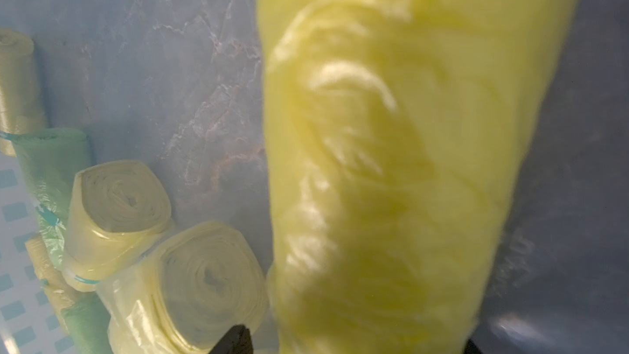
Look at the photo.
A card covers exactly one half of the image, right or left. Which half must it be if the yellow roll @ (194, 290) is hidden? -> left
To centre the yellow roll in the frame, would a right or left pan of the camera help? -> left
